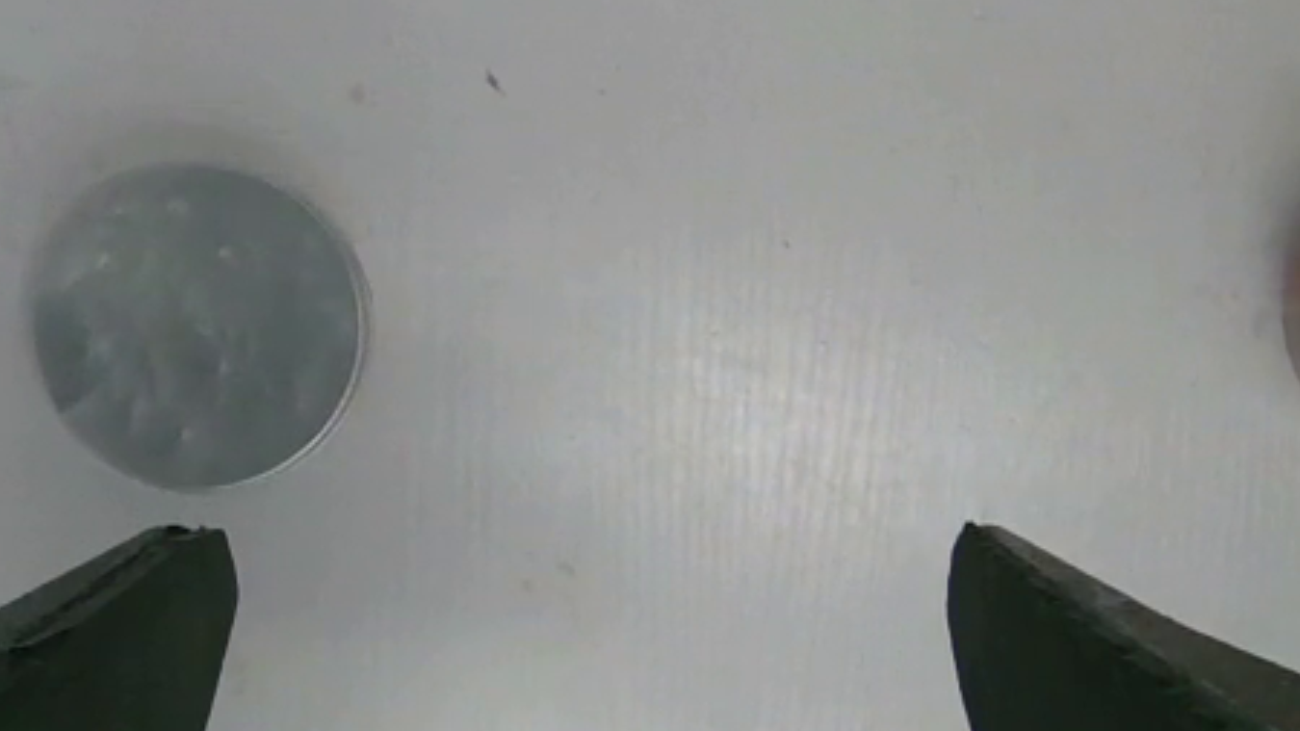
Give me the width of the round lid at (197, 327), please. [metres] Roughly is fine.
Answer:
0.09 m.
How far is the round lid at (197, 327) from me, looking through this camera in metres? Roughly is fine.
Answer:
0.32 m.
